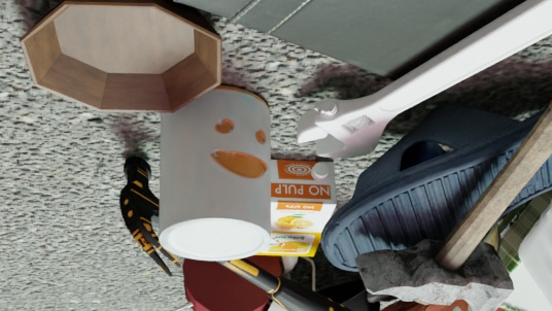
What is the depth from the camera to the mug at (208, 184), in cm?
68.9
